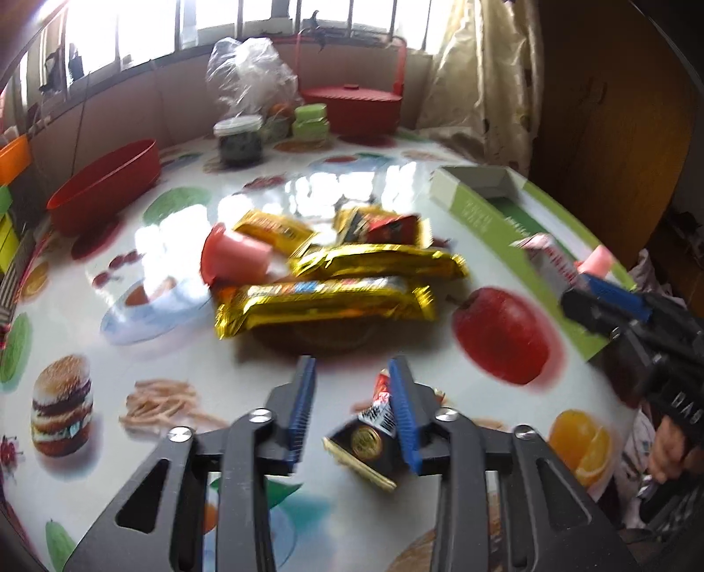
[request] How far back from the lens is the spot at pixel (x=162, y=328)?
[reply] 15.2cm
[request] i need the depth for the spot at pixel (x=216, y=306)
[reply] 16.7cm
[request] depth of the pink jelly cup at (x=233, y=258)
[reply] 16.1cm
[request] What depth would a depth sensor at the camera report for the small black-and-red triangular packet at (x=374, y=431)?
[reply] 9.9cm
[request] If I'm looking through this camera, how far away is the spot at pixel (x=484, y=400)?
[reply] 13.8cm
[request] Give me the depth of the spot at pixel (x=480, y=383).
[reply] 14.5cm
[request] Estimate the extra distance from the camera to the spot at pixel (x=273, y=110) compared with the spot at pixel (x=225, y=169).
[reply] 6.3cm
